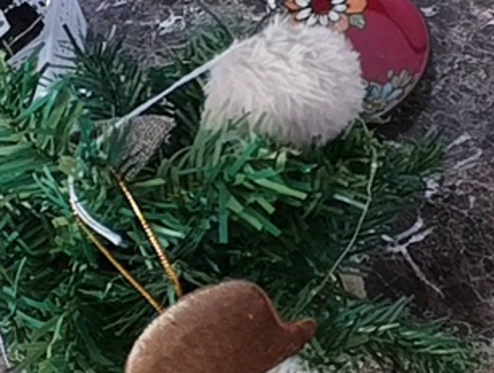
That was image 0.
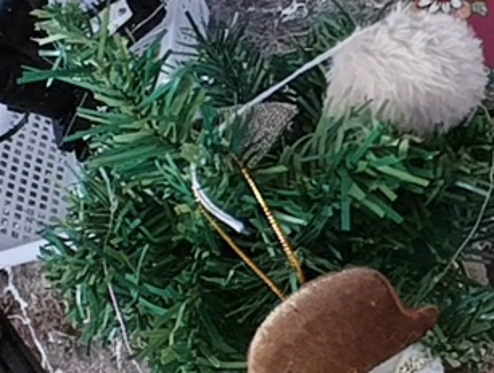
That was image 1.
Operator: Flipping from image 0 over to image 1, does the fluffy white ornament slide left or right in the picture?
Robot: Right.
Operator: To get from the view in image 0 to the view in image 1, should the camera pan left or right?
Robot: Left.
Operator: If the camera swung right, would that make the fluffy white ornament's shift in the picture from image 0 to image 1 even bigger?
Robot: No.
